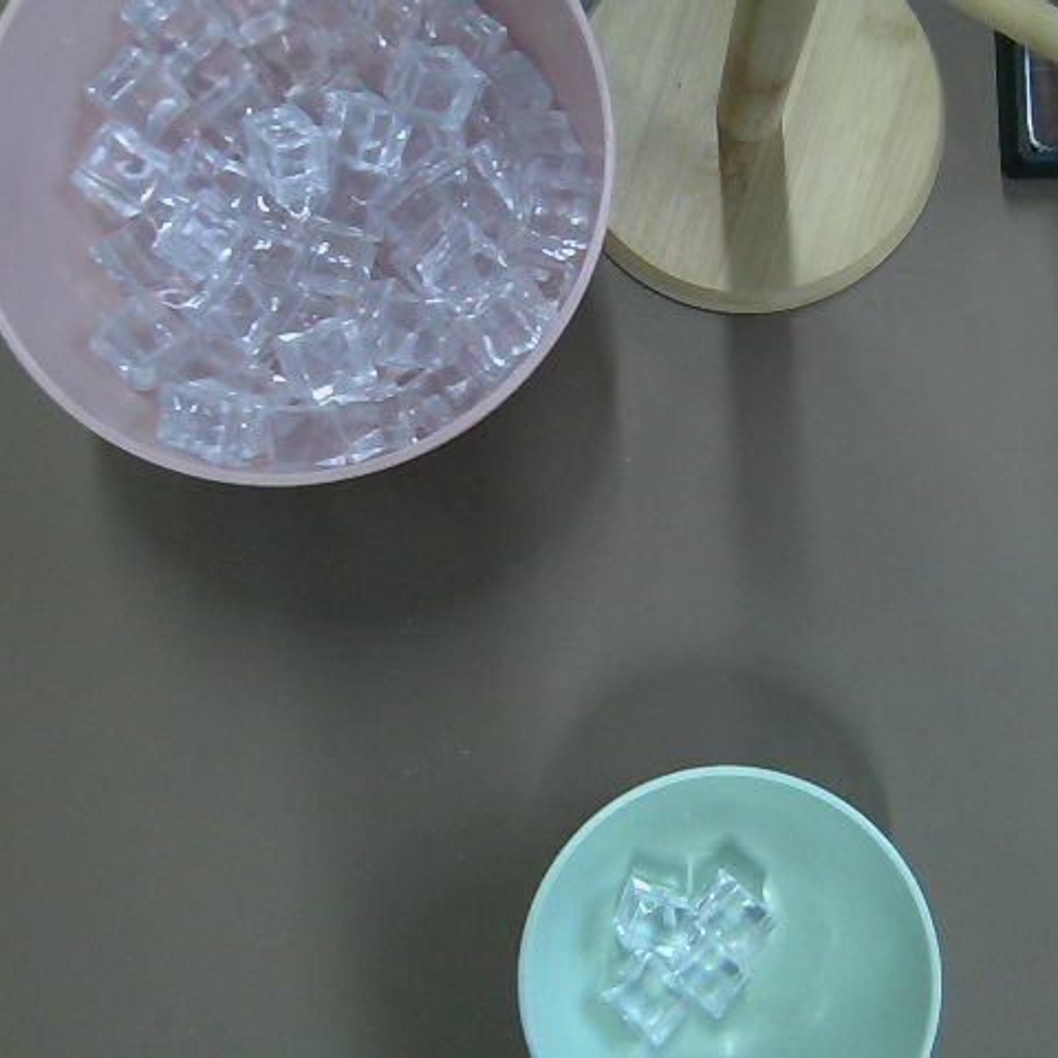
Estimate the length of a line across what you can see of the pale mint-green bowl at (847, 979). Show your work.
Actual size ≈ 13.1 cm
Edge pixels: (530, 912), (929, 912)
Size in pixels = 929 − 530 = 399 px
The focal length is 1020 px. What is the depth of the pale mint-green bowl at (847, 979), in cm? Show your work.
Depth = focal length × actual size ÷ size in pixels = 1020 × 13.1 ÷ 399 = 33.5 cm
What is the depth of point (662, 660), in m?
0.391
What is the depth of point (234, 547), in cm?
39.5
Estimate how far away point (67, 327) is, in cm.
32.6
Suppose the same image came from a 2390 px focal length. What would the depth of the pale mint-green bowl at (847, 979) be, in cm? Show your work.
Depth = focal length × actual size ÷ size in pixels = 2390 × 13.1 ÷ 399 = 78.5 cm
